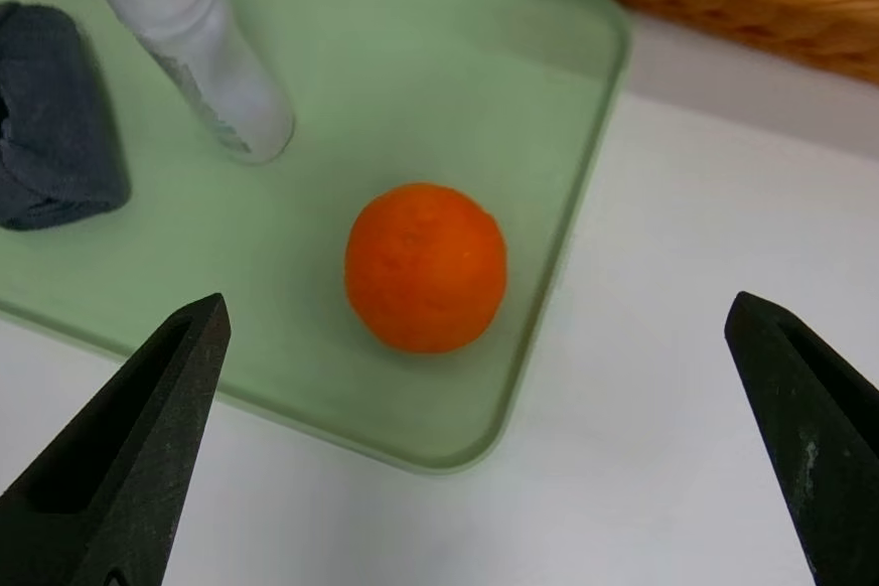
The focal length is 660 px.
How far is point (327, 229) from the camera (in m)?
0.34
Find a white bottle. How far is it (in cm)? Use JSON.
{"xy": [174, 7], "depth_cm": 23.9}
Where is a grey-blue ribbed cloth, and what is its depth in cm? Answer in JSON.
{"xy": [53, 180], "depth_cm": 31.4}
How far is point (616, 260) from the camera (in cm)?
33.1
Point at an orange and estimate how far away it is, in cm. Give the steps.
Location: (425, 279)
Endpoints: (425, 183), (425, 352)
Size in pixels = 352 - 183 = 169 px
Actual size ≈ 7.3 cm
Distance from the camera = focal length * actual size / size in pixels = 660 * 7.3 / 169 = 28.5 cm
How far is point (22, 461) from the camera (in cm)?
33.7
